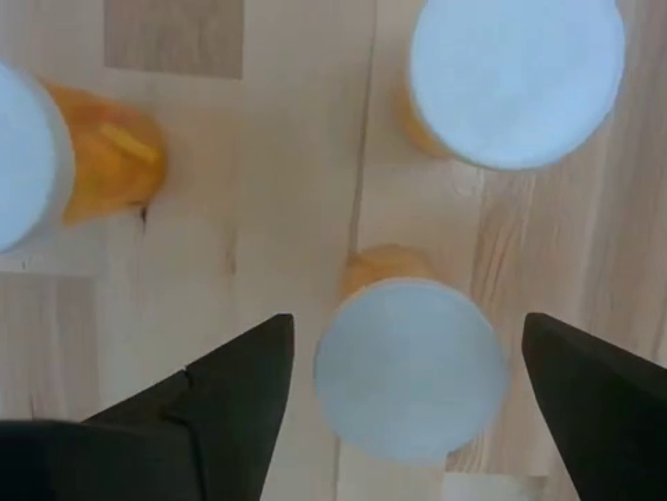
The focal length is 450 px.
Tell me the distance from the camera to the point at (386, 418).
10.6 centimeters
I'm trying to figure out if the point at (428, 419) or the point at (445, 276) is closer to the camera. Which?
the point at (428, 419)
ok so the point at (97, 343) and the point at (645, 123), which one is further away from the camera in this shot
the point at (97, 343)
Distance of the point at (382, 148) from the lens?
15.9 centimeters
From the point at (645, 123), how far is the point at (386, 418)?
13.9 centimeters
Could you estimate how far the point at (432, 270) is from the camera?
16.6 centimeters
